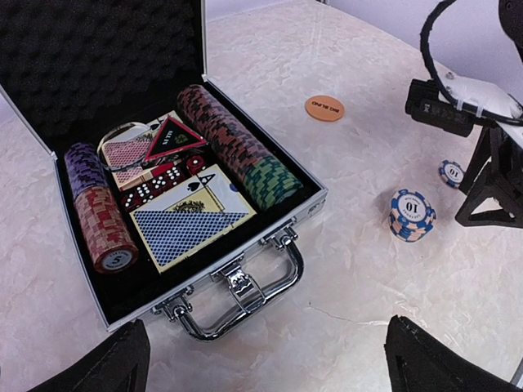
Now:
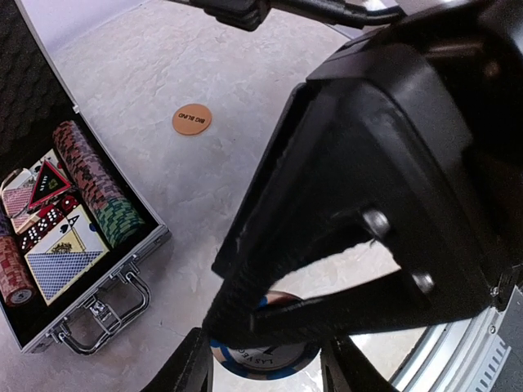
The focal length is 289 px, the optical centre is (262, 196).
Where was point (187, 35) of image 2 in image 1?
[300, 41]
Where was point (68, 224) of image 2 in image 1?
[199, 183]
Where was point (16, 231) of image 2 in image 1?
[119, 186]
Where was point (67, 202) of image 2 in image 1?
[195, 161]
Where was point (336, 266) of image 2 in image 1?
[472, 250]
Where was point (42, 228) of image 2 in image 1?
[158, 185]
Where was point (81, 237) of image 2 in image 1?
[218, 196]
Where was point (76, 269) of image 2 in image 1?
[209, 231]
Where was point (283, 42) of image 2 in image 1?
[389, 59]
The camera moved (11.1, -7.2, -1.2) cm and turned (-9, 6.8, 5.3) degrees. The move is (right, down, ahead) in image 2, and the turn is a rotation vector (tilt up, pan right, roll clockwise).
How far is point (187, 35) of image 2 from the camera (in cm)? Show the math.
Same point in image 1: (300, 41)
Lens distortion: too large to triangulate
Depth by eye ≈ 41.7 cm
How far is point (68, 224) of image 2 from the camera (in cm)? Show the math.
Same point in image 1: (199, 183)
Lens distortion: too large to triangulate
Depth by eye ≈ 24.7 cm
